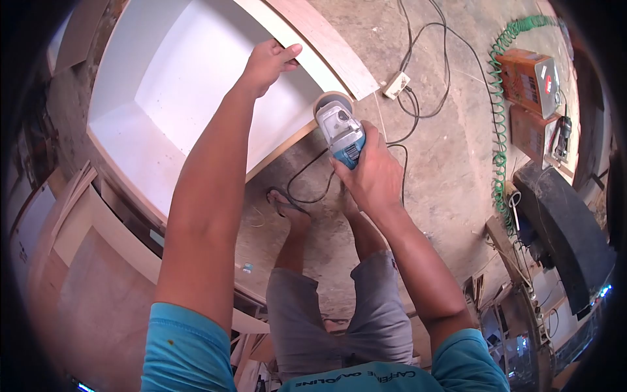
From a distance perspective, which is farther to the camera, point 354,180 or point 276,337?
point 276,337

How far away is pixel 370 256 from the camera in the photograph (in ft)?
1.89

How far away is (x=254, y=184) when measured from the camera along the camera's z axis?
0.90m

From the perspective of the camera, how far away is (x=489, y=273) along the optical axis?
1291 millimetres

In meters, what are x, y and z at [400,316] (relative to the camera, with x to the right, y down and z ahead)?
(0.216, 0.296, 0.419)

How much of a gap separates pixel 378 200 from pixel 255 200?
767 mm

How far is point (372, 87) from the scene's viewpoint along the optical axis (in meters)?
0.31

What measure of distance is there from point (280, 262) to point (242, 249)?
0.57 m

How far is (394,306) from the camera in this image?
433mm

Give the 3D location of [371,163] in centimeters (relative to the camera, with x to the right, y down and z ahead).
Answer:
(8.0, -5.4, 28.2)

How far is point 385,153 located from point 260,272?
4.067 feet

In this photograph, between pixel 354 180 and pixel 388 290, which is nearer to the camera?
pixel 354 180

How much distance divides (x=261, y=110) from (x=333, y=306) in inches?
65.26

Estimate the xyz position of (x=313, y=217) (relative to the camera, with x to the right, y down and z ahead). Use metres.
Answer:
(-0.015, 0.080, 0.978)

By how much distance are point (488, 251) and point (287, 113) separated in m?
1.66

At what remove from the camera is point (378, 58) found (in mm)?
517

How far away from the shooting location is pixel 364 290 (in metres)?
0.53

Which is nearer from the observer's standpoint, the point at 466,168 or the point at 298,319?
the point at 298,319

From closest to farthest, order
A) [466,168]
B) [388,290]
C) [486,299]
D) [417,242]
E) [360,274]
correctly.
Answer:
1. [417,242]
2. [388,290]
3. [360,274]
4. [466,168]
5. [486,299]

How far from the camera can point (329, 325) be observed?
1.73 meters

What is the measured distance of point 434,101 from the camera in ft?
1.89

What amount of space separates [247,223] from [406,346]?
3.029ft

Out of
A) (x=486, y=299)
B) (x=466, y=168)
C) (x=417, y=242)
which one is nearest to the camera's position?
(x=417, y=242)
